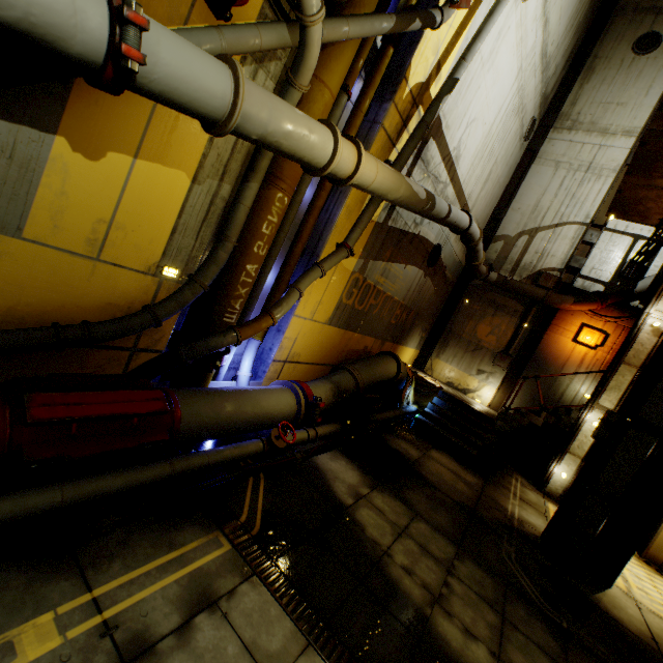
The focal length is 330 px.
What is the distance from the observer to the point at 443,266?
40.7 ft

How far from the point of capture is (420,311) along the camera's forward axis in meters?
12.6

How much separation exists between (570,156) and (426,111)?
10.1 meters

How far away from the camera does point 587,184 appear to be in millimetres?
12594

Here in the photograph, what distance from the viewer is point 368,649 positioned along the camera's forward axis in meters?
3.05

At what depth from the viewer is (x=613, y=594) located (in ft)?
20.1

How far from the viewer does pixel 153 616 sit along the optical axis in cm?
253

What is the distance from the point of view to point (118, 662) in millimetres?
2197

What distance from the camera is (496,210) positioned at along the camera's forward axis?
1391 cm

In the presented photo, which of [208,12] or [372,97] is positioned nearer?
[208,12]

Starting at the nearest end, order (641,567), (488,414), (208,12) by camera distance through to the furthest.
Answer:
(208,12) → (641,567) → (488,414)

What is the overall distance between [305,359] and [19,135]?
5.95 meters

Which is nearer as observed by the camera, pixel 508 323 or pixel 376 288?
pixel 376 288

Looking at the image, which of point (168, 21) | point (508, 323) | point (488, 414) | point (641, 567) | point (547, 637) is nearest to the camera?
point (168, 21)

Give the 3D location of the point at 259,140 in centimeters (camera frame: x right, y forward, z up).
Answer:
(-73, 334, 193)

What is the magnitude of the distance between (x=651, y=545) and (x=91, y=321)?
522 inches

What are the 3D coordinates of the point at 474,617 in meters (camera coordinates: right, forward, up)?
(1.74, 4.01, -3.47)

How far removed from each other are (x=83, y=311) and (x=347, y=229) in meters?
4.85

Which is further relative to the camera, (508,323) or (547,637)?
(508,323)

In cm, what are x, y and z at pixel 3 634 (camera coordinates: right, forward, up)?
(-206, 208, -190)

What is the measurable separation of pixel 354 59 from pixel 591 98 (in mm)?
13213

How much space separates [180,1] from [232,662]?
19.2 feet

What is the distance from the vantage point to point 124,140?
3422 millimetres
